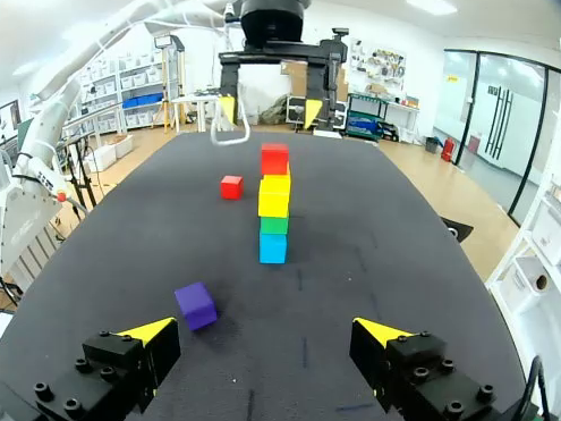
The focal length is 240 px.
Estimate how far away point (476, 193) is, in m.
2.287
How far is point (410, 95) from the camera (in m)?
3.281
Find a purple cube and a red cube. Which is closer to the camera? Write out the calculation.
Purple cube: at (196, 305), depth ≈ 19.5 cm
Red cube: at (274, 154), depth ≈ 25.7 cm
Depths: 19.5 < 25.7
Answer: purple cube
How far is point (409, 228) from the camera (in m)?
0.350
